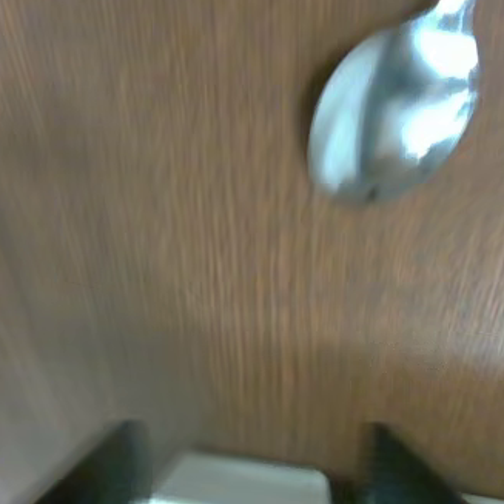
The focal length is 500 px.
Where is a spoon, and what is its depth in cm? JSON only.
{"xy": [393, 114], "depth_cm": 15.6}
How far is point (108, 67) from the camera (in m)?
0.174
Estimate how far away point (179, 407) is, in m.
0.261
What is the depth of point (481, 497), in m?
0.238
